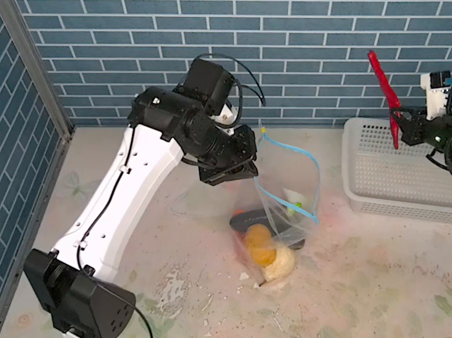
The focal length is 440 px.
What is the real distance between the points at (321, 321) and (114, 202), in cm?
56.9
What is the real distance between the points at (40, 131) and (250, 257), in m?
0.69
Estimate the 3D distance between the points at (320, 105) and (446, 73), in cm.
43.2
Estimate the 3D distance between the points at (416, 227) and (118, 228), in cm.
76.2
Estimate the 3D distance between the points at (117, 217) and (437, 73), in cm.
63.9
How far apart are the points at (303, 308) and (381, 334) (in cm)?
16.1
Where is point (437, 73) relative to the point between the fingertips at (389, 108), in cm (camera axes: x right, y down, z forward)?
5.4, -5.0, -12.0
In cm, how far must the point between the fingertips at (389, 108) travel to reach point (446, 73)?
14.6
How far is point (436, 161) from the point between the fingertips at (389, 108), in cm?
16.7
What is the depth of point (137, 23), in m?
1.02
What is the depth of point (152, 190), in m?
0.53
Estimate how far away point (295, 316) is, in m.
0.90
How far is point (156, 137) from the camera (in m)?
0.52
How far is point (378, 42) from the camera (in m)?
1.06
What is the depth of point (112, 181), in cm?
49.8
